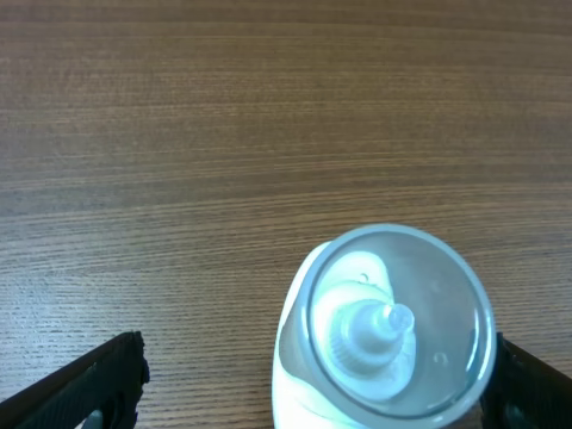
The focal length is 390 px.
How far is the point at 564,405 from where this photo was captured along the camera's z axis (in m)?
0.060

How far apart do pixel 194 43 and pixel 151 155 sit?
0.310 feet

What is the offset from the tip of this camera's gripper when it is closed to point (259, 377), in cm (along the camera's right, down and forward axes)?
(-1.8, 4.2, 8.7)

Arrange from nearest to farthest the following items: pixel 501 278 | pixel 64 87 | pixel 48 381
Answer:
pixel 48 381 → pixel 501 278 → pixel 64 87

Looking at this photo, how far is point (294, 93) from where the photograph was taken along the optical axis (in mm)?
257

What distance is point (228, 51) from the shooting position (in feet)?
0.888

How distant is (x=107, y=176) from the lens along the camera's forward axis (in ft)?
0.737

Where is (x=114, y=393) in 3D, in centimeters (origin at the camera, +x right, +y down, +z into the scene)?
(-3.6, 3.8, 8.5)

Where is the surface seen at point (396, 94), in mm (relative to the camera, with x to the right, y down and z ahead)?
(76, -83, 262)

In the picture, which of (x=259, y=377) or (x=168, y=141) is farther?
(x=168, y=141)

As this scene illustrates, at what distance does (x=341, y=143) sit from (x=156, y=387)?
0.167m

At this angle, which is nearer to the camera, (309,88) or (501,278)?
(501,278)

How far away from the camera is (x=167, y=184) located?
0.224 metres

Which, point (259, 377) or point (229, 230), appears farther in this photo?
point (229, 230)

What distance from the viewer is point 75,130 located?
23.7cm

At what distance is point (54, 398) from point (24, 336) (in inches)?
5.83

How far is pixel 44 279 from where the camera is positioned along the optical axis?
198 millimetres

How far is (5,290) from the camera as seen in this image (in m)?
0.195

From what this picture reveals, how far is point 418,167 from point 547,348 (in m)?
0.123

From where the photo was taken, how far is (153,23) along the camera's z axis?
10.97 inches

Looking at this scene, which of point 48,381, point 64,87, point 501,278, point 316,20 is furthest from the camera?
point 316,20

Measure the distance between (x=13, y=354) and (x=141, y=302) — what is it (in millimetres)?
58

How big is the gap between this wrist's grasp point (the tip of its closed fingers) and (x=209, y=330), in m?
0.107

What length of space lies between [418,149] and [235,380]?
17.3 centimetres

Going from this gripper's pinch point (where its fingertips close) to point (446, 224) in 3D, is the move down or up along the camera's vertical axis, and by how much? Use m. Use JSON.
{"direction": "up", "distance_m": 0.028}

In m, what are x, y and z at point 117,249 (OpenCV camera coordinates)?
(-0.087, 0.018, 0.206)

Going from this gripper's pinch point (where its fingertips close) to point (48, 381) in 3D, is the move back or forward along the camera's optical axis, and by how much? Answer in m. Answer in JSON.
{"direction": "back", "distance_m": 0.024}
